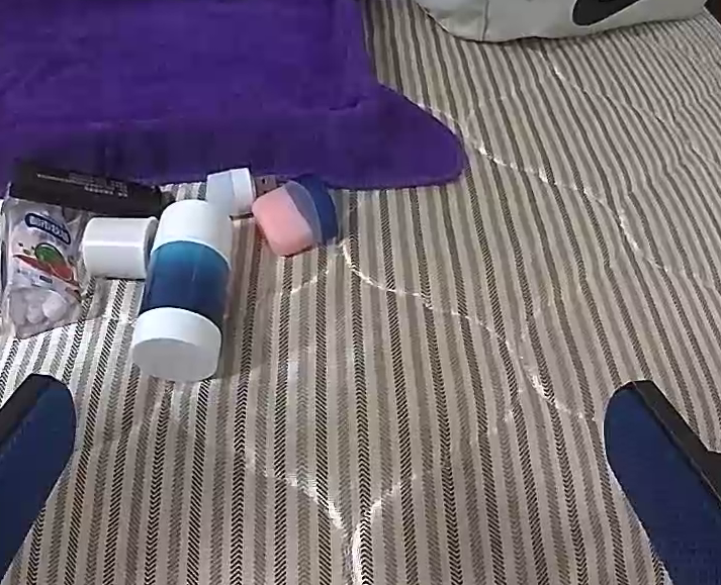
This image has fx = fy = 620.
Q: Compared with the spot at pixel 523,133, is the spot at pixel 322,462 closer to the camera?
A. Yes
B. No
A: A.
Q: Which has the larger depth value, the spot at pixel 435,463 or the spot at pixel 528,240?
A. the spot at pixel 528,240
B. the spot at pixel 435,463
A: A.
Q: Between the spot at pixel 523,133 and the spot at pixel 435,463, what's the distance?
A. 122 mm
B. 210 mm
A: B.
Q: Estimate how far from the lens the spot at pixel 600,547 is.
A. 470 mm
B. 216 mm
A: B.
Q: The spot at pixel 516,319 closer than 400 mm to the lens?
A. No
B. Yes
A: B.
